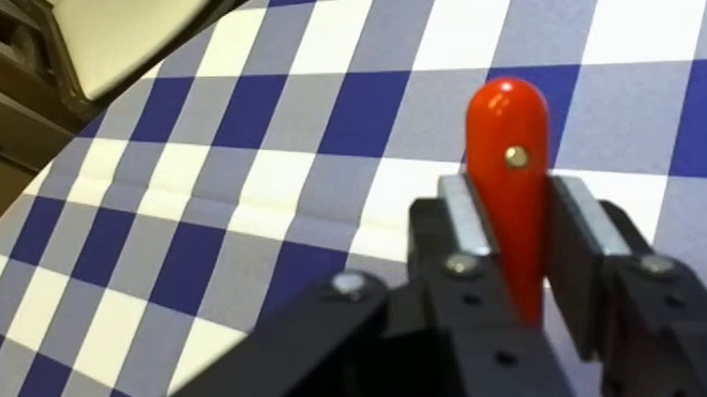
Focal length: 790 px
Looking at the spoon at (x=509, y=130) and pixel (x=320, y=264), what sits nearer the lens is the spoon at (x=509, y=130).
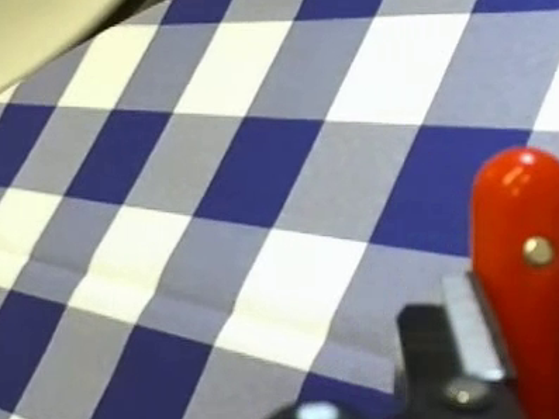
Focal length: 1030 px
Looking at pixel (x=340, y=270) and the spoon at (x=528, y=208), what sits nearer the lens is the spoon at (x=528, y=208).
